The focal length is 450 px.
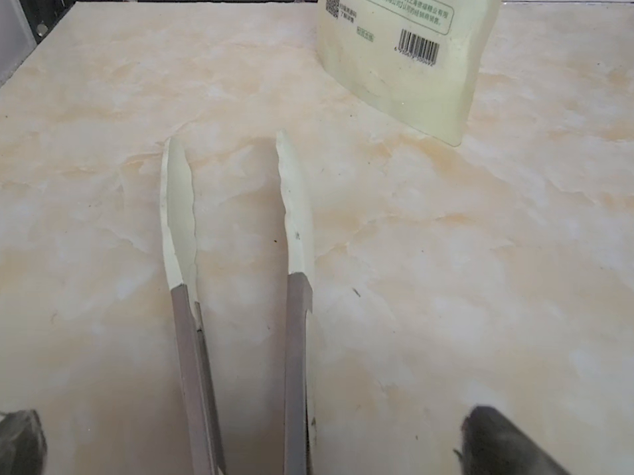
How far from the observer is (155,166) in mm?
252

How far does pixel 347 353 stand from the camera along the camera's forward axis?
19.5 centimetres

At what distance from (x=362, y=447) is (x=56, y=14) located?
1.514 feet

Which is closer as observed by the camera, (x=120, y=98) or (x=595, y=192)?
(x=595, y=192)

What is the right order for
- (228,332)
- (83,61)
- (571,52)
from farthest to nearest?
1. (571,52)
2. (83,61)
3. (228,332)

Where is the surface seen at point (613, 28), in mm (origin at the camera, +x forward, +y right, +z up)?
(369, 225, 153)

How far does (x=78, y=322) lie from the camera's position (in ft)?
0.627

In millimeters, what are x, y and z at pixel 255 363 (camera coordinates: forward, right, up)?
(188, -26, -48)

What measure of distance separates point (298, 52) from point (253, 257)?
0.186 m

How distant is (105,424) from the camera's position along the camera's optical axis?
0.553 ft

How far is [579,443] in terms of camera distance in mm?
183

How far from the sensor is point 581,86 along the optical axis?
1.045ft

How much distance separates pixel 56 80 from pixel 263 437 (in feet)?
0.925

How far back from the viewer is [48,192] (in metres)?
0.235

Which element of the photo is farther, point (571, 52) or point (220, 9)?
point (220, 9)

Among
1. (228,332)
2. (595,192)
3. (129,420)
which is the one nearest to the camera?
(129,420)

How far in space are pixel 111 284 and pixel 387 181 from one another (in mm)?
154

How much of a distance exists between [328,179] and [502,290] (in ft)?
0.322

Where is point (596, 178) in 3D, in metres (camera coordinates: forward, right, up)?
(0.266, 0.148, 0.032)

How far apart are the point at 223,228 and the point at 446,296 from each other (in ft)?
0.358

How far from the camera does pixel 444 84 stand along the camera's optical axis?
25.2cm

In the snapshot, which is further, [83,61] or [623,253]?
[83,61]

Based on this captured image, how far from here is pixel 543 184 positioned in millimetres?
261
